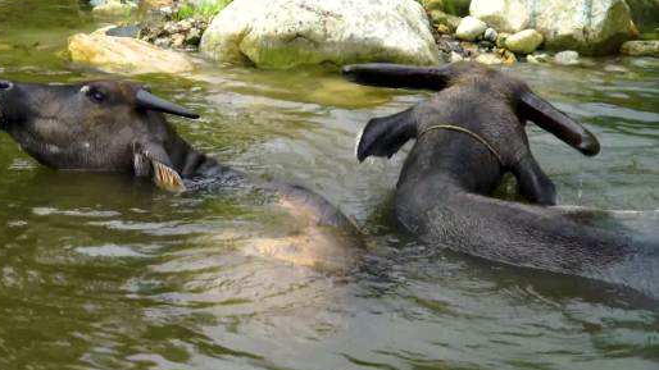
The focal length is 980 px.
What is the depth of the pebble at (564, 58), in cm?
1076.6
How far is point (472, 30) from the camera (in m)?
11.328
